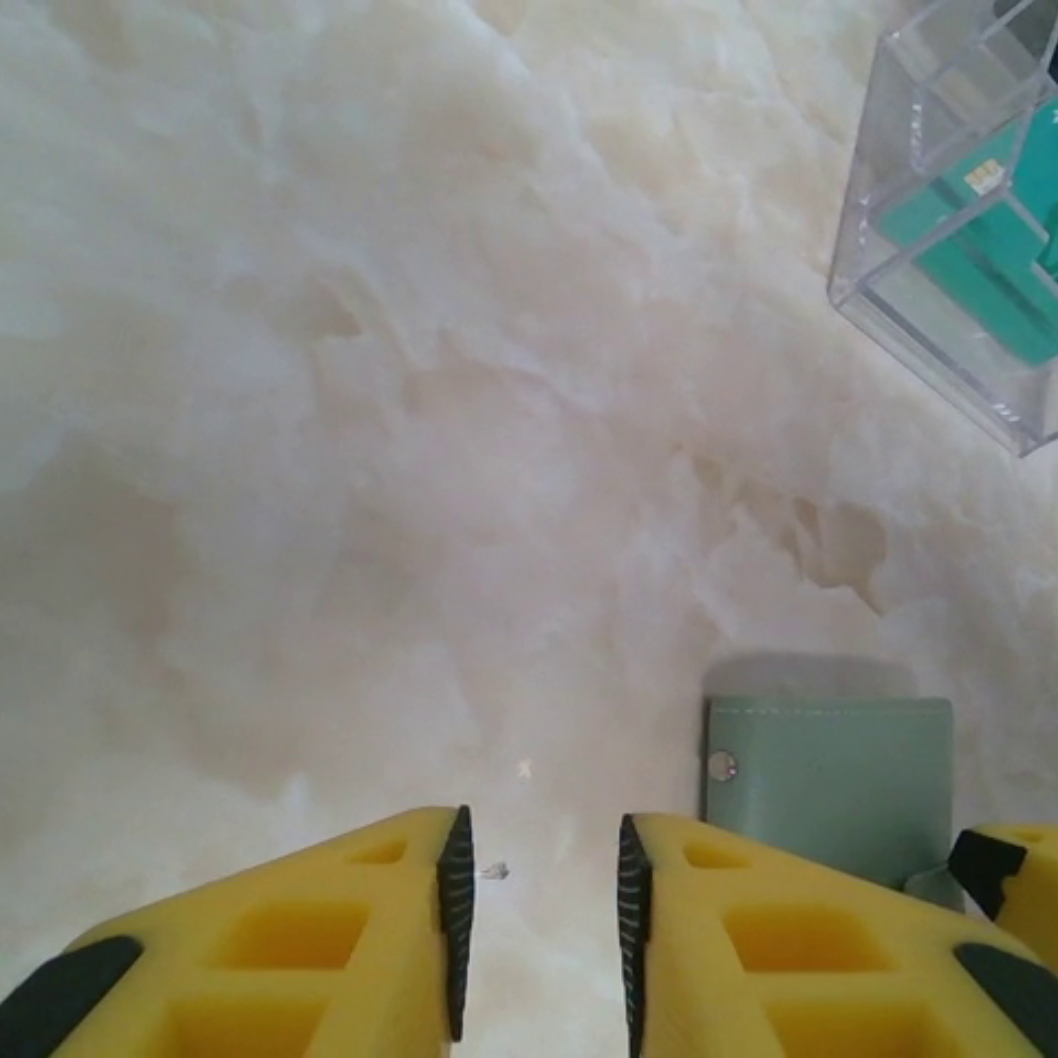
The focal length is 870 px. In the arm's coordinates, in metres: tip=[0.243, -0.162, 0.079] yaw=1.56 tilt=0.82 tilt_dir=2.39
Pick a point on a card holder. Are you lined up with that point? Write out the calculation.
Card holder: pixel (832, 783)
Going straight down, the gripper lands at: (312, 771)
Gap right in the picture ≈ 0.119 m
Gap up in the picture ≈ -0.011 m
Picture right, in the arm's axes = (cos(yaw), sin(yaw)) = (cos(1.56), sin(1.56)) = (0.011, 1.000)
Picture up, in the arm's axes = (-sin(yaw), cos(yaw)) = (-1.000, 0.011)
Move = gap right × picture right + gap up × picture up = 0.119 × (0.011, 1.000) + (-0.011) × (-1.000, 0.011) = (0.012, 0.119) m
Target = tip + move = (0.243, -0.162) + (0.012, 0.119) = (0.255, -0.043) m
Distance to move = √(0.012² + 0.119²) = 0.120 m
Lined up (within 0.02 m)? 0.120 ≥ 0.02, so no
